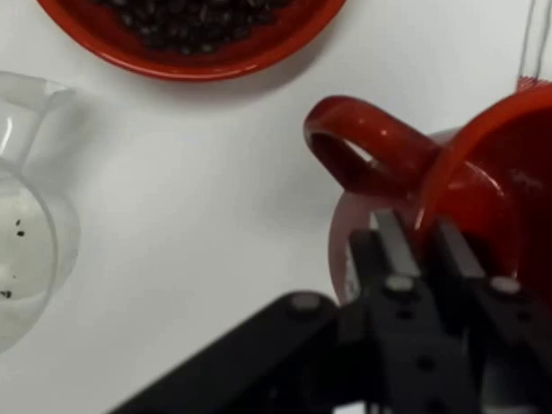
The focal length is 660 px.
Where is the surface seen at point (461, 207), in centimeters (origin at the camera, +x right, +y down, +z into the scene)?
(6.5, 0.0, 23.1)

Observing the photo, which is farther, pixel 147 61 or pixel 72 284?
pixel 72 284

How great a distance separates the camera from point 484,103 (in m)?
0.354

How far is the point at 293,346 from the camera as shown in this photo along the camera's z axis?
0.356ft

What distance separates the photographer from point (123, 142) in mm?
339

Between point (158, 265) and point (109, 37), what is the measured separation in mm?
117

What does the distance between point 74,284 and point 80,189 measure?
1.90 inches

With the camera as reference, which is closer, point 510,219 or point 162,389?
point 162,389

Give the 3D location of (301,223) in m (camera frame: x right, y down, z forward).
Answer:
(0.013, 0.008, 0.351)

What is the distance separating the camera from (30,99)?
0.905 feet

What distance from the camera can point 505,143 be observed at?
0.697 feet

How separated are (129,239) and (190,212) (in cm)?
3.4

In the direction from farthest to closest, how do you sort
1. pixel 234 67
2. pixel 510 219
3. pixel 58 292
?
pixel 58 292 → pixel 234 67 → pixel 510 219

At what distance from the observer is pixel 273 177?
348mm

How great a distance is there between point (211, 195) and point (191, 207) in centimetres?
1.2

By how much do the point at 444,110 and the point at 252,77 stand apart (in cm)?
10.5

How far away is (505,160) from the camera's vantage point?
22.2 centimetres

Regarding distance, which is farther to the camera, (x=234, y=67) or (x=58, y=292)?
(x=58, y=292)

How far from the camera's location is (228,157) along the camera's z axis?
1.133ft

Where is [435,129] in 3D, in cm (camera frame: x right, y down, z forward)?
(8.6, -4.2, 35.1)

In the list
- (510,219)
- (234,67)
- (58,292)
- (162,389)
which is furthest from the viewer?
(58,292)

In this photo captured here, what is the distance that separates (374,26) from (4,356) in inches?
10.08

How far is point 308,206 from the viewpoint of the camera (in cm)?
35.1
